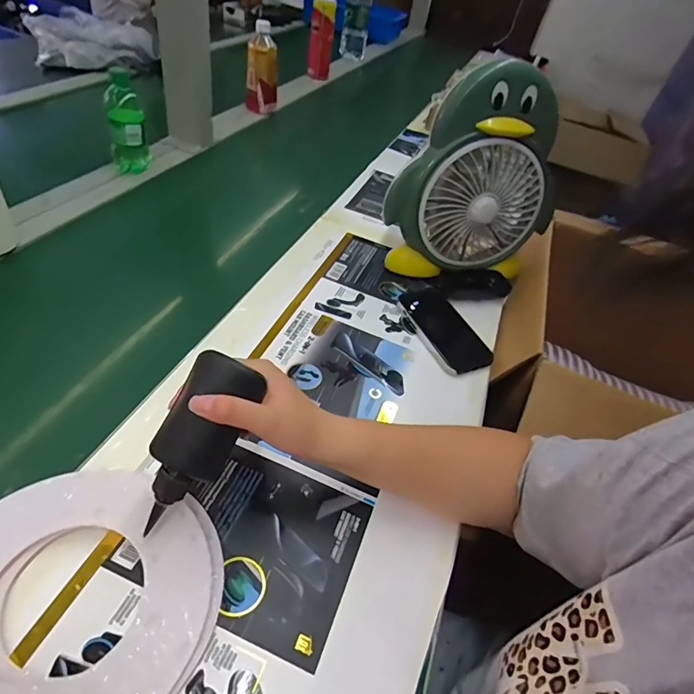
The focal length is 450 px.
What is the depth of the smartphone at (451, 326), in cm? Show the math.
Edges: (408, 290), (477, 370)
True size across the line of sight ≈ 14.4 cm
Apparent size = √((477 - 408)² + (370 - 290)²) = 106 px
Depth = focal length · true size / apparent size = 450 · 14.4 / 106 = 61.1 cm
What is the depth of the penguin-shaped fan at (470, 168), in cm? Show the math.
Edges: (506, 58), (506, 279)
True size across the line of sight ≈ 32.0 cm
Apparent size = 279 - 58 = 221 px
Depth = focal length · true size / apparent size = 450 · 32.0 / 221 = 65.2 cm
